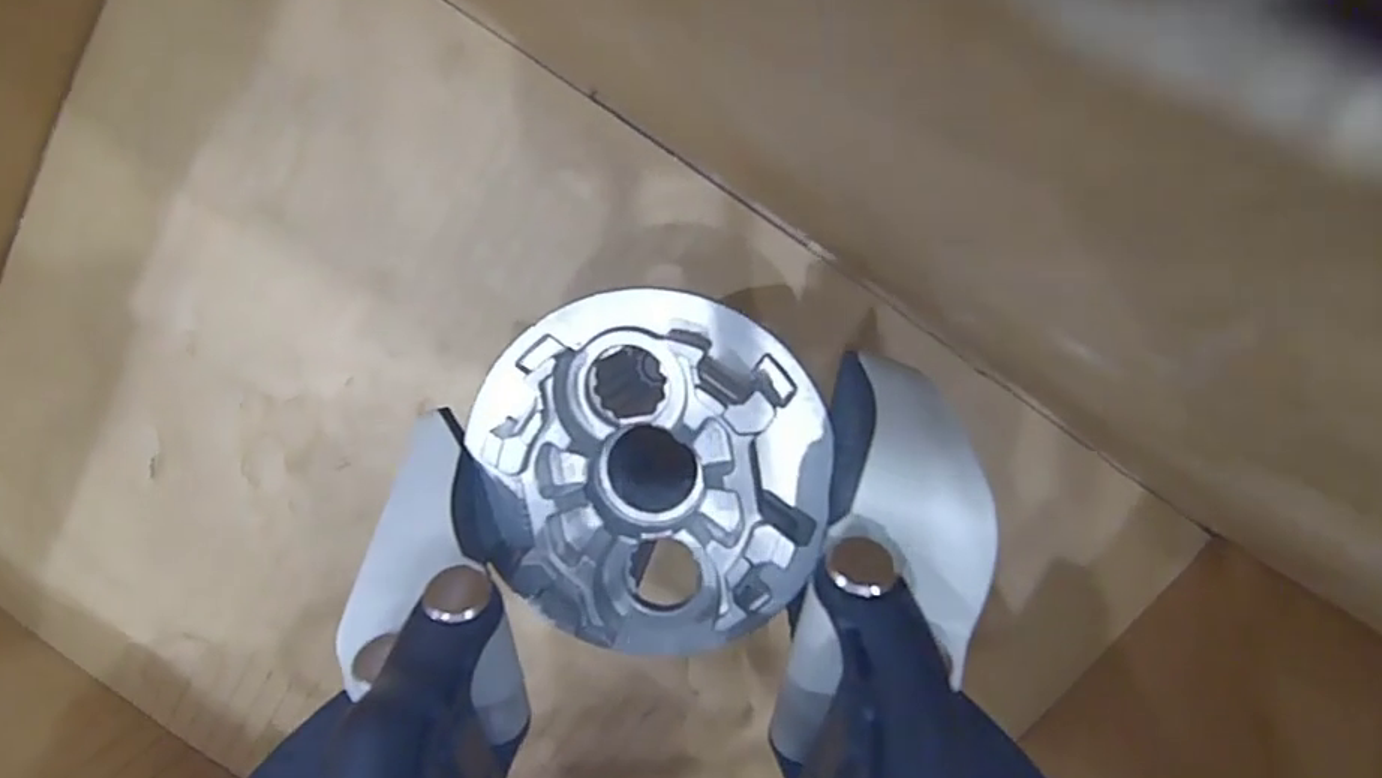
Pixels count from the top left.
[request] Is the round metal disc small enough across to fit a 4 cm opening? Return JSON.
[reply] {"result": false}
[request] I want to know how far the round metal disc is from the camera. Measure in centimetres. Return JSON.
[reply] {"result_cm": 10.9}
